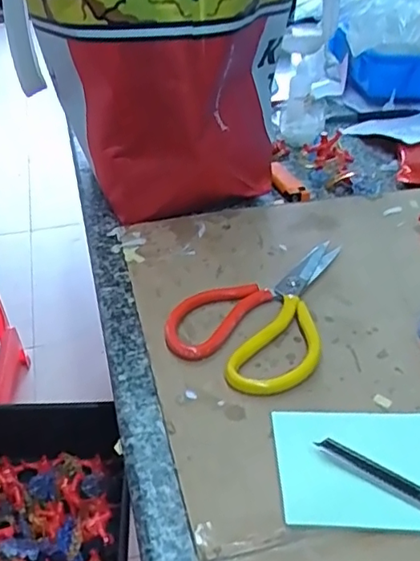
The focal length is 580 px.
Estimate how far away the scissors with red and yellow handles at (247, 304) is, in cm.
45.2
